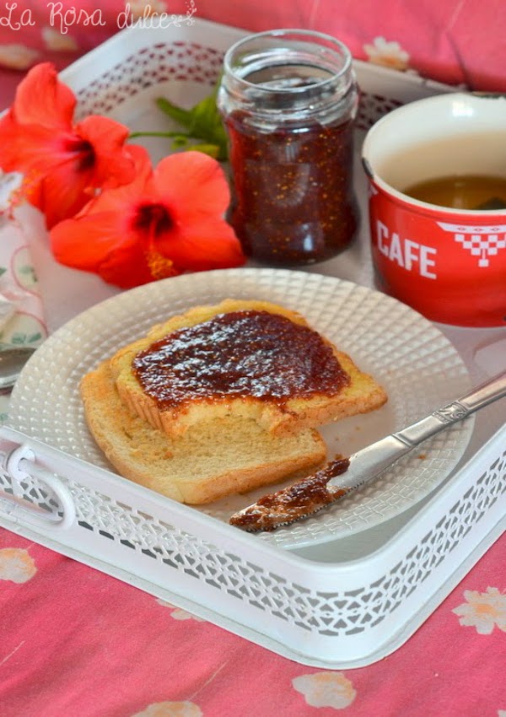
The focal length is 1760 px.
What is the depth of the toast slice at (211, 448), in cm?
70.8
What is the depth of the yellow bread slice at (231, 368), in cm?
72.2
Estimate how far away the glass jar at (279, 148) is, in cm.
79.7
